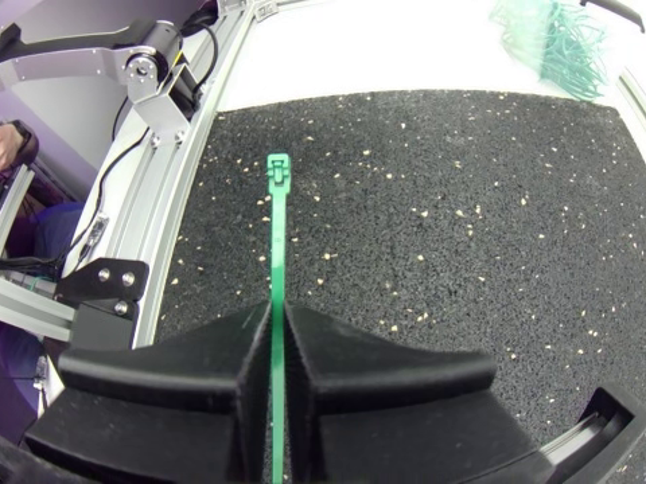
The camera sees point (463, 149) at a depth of 27 centimeters.
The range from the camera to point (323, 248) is 26 centimeters.
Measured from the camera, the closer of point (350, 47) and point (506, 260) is point (506, 260).
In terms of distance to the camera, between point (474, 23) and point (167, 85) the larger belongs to point (474, 23).
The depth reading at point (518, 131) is 27 centimeters.
